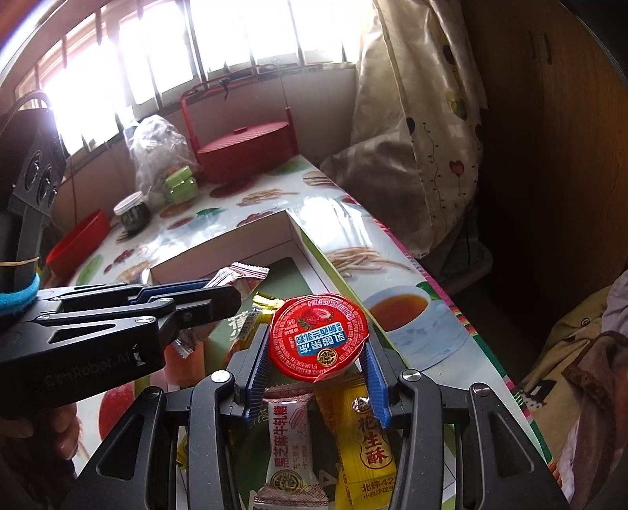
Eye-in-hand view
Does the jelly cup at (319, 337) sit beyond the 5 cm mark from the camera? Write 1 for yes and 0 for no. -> 1
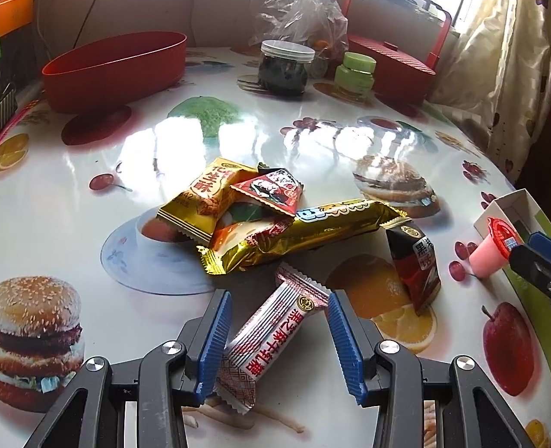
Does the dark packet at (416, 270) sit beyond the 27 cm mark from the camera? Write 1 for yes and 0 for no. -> 0
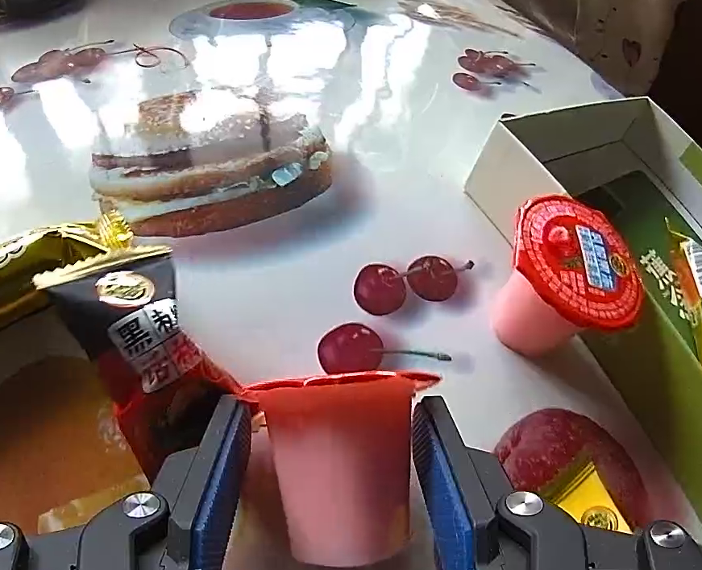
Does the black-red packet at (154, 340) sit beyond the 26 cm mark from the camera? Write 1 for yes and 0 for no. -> 0
